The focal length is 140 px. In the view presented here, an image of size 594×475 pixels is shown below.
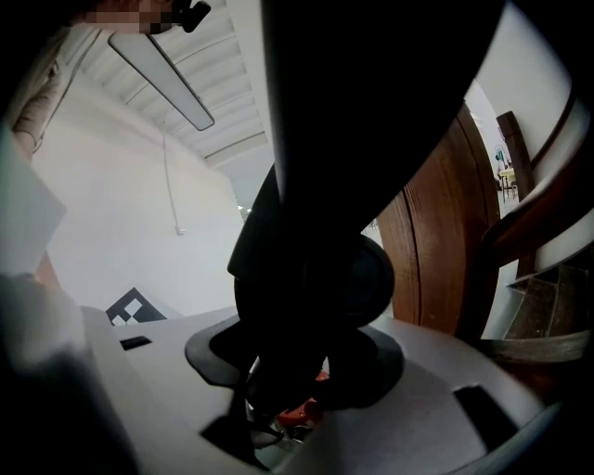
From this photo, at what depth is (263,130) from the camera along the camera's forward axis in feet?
6.38

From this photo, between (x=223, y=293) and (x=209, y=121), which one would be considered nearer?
(x=209, y=121)

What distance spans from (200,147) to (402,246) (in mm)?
2665

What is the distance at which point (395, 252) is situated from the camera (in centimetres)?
21.2

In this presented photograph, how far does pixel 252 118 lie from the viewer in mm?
1599

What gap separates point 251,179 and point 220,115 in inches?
90.80

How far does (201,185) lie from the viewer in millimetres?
1817

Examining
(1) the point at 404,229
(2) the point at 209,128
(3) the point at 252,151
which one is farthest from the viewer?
(3) the point at 252,151

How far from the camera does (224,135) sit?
5.654ft

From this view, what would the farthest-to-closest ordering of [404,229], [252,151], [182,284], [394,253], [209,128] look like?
[252,151] > [209,128] > [182,284] > [394,253] > [404,229]

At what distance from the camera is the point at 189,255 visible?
3.946ft

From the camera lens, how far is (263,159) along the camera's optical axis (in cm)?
280.9

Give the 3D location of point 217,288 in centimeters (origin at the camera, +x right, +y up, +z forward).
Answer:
(-93.2, -62.0, 145.7)

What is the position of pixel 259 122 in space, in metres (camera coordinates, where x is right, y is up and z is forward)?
(-0.571, 1.712, 1.742)

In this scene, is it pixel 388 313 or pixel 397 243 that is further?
pixel 388 313

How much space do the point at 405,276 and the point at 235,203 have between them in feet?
11.34

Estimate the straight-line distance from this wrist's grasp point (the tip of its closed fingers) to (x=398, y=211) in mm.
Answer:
193

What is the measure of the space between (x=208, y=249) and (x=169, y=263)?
0.65 m

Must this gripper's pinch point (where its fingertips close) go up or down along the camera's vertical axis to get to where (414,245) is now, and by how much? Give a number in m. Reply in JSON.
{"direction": "up", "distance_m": 0.040}

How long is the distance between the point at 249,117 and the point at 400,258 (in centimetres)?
233.1

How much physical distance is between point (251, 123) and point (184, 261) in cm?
204.1

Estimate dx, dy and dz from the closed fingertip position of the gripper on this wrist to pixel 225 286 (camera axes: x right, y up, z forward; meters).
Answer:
(-0.923, -0.594, 1.529)

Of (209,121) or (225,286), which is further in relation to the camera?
(225,286)

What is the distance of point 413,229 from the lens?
162 millimetres

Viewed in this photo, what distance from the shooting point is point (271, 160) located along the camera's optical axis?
3031 millimetres

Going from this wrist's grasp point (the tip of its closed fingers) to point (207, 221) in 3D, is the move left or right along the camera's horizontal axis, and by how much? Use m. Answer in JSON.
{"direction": "left", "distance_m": 1.232}

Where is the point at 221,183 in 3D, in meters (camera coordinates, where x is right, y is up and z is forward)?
(-1.557, 1.087, 2.575)
